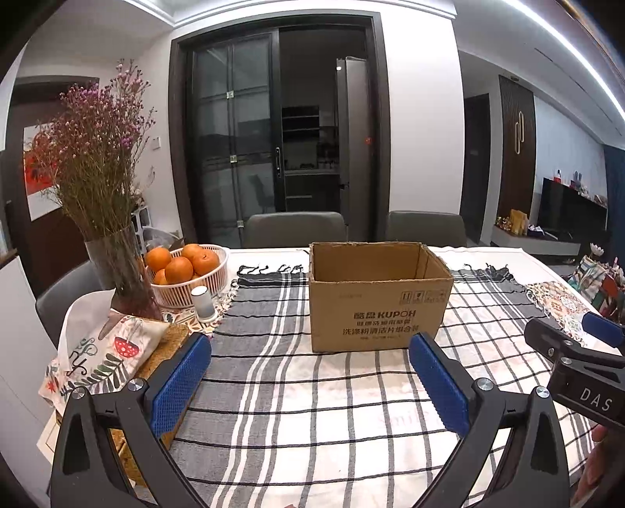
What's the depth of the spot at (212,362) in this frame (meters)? About 0.386 m.
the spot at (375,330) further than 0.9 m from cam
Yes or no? No.
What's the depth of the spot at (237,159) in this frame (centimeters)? Approximately 156.9 cm.
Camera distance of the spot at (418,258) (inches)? 18.5 in from the camera.
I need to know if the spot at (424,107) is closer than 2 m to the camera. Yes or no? Yes.
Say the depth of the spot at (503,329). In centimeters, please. 39.9 cm.
